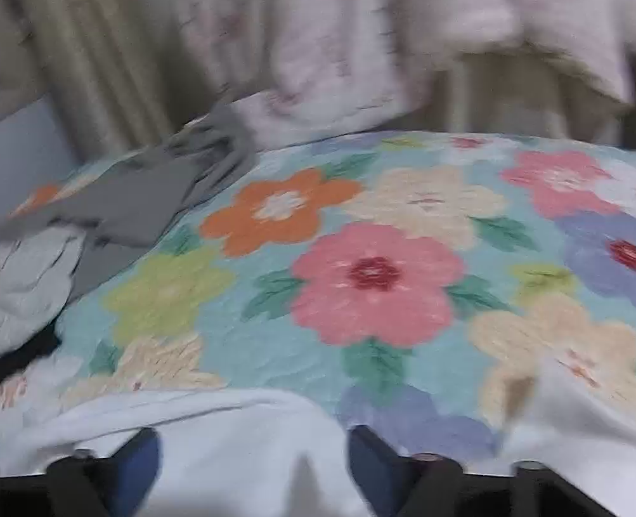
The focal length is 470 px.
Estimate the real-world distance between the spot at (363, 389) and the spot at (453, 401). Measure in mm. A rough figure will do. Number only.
64
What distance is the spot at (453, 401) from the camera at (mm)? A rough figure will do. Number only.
300
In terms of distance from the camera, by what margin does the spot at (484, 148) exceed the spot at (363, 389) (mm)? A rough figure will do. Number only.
274
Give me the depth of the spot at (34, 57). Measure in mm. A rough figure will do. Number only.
1089
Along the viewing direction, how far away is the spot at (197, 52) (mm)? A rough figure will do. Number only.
940
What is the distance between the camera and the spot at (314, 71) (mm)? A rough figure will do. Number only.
690
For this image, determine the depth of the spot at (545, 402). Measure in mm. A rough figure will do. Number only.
274
